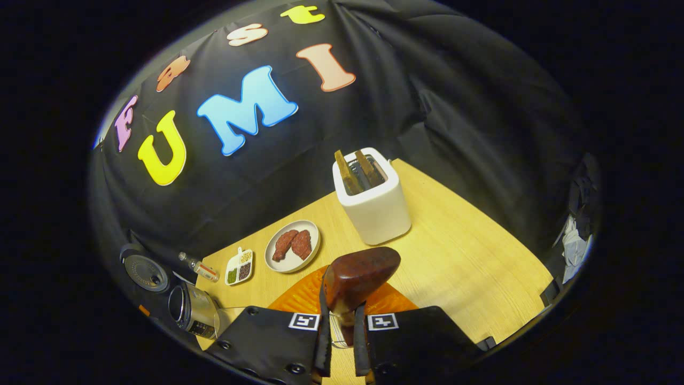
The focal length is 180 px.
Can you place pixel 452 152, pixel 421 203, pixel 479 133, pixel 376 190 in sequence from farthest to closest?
pixel 452 152
pixel 479 133
pixel 421 203
pixel 376 190

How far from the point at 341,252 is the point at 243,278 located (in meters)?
0.356

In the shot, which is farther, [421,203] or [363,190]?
[421,203]

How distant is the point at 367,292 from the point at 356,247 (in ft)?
1.090

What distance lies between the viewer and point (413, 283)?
26.1cm

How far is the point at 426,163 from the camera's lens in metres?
0.769

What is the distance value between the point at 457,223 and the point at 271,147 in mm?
669

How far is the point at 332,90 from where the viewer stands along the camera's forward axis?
0.587 meters

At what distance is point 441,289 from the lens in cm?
22.3

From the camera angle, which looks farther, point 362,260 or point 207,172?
point 207,172

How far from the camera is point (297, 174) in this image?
2.252 feet

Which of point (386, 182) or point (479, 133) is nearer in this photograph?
point (386, 182)

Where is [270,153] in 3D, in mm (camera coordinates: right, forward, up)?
(-289, 616, 185)

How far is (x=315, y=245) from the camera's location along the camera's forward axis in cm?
43.0

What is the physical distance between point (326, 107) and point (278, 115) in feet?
0.634

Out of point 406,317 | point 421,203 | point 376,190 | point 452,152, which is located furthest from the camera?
point 452,152

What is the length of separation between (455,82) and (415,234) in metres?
0.684

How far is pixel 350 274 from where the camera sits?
0.234 feet

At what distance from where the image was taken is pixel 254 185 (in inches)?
25.29

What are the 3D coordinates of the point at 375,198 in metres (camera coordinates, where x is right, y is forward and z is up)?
(0.055, 0.290, -0.005)

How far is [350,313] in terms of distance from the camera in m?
0.083

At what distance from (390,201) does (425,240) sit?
0.131 m

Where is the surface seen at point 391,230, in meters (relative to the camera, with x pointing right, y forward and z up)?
(0.098, 0.341, -0.082)
